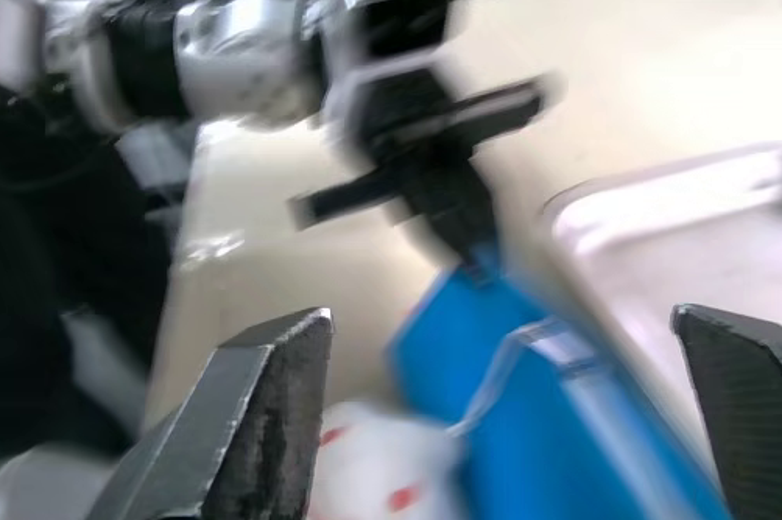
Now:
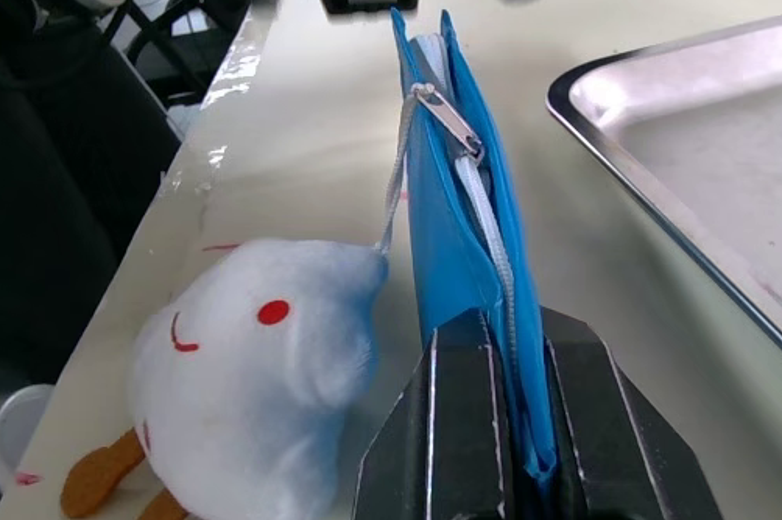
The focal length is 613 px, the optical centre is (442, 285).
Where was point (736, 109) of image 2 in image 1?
[688, 237]
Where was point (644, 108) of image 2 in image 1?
[615, 230]
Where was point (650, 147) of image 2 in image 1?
[621, 271]
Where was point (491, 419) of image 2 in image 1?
on the gripper
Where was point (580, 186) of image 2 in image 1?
[569, 311]
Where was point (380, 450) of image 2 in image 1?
on the gripper
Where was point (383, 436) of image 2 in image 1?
on the gripper
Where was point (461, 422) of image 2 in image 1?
on the gripper
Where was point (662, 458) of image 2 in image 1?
on the gripper
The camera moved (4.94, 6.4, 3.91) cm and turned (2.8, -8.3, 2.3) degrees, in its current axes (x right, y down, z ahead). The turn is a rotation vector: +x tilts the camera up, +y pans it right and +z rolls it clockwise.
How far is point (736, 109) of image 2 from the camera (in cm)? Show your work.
In image 1: (688, 237)
Lens distortion: small
Without the rotation = (688, 237) rotated by (-2.8, 8.3, -2.3) degrees = (796, 252)
Parallax in y = 252 - 109 = 143 px
Pixels from centre = 252 - 285 = -33 px
Depth = (focal length * move down - pixels from centre * move ahead) / parallax = (613 * 6.4 - (-33) * 3.91) / 143 = (3923.2 - (-129.03)) / 143 = 4052.23 / 143 = 28.3 cm
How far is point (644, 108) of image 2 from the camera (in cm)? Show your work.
In image 1: (615, 230)
Lens distortion: small
Without the rotation = (615, 230) rotated by (-2.8, 8.3, -2.3) degrees = (713, 249)
Parallax in y = 249 - 108 = 141 px
Pixels from centre = 249 - 285 = -36 px
Depth = (focal length * move down - pixels from centre * move ahead) / parallax = (613 * 6.4 - (-36) * 3.91) / 141 = (3923.2 - (-140.76)) / 141 = 4063.96 / 141 = 28.8 cm
